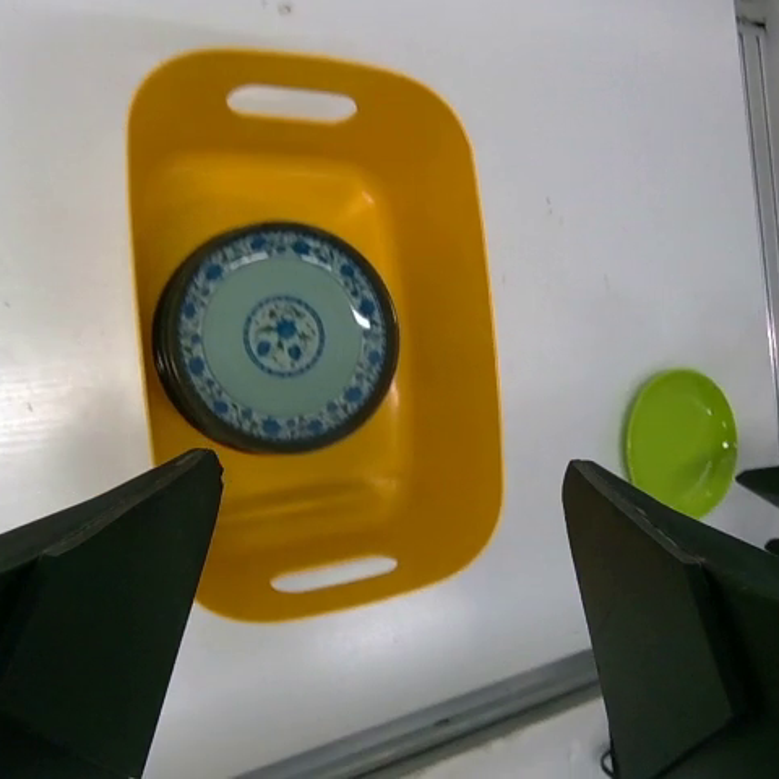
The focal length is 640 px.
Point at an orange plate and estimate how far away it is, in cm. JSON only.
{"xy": [383, 177], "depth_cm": 48.3}
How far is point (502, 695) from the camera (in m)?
0.540
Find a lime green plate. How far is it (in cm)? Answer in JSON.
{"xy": [679, 437], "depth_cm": 63.2}
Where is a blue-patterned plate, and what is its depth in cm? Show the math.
Position in the image: (275, 323)
Opposite edges: (154, 338), (396, 338)
Size in pixels = 396 - 154 = 242 px
Actual size: about 15.6 cm
Distance = focal length * actual size / size in pixels = 640 * 15.6 / 242 = 41.3 cm
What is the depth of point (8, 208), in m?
0.390
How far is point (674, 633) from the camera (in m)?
0.086
